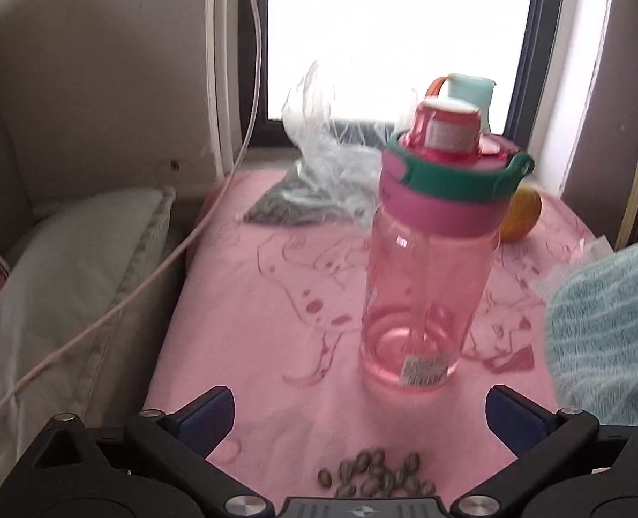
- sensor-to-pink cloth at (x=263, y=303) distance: 13.0 inches
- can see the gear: no
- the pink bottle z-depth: 7.5 inches
